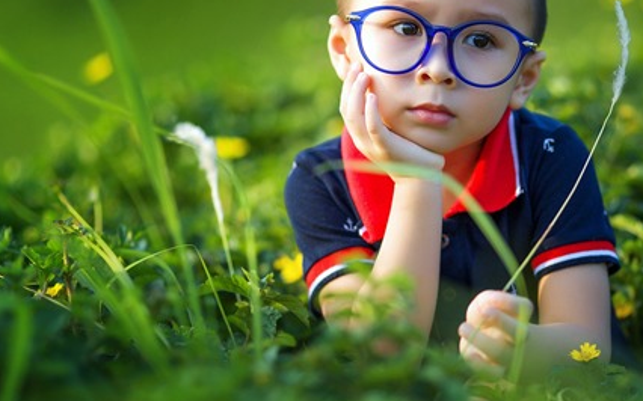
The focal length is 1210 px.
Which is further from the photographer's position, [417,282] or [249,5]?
[249,5]

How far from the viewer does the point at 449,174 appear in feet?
7.77

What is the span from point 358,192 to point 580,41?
3.06m

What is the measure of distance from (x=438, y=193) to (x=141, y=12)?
517cm

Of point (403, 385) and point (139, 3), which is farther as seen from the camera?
point (139, 3)

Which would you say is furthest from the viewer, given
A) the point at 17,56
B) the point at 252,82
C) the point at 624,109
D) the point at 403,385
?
the point at 17,56

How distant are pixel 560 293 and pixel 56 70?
433 centimetres

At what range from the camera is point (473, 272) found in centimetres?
231

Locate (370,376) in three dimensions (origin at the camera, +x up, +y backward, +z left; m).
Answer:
(-0.22, -1.52, -0.06)

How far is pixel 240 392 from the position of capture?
1.43 metres

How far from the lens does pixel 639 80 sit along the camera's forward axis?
4.20 m

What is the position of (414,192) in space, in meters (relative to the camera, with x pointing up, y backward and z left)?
(0.01, -2.13, -0.16)

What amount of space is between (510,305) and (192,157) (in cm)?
217

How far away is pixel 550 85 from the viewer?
3.27 m

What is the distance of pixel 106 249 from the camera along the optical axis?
197cm

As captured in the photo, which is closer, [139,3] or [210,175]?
[210,175]

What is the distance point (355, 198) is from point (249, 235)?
1.80 ft

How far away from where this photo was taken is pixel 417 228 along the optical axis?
2117 millimetres

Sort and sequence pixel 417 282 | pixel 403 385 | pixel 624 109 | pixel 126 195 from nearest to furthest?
pixel 403 385 → pixel 417 282 → pixel 624 109 → pixel 126 195

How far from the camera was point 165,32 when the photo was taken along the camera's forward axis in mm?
6798

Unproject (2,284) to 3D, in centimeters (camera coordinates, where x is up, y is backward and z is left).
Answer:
(-14, -202, 52)

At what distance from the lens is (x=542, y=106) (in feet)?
10.0

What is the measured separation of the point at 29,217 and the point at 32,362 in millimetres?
1330
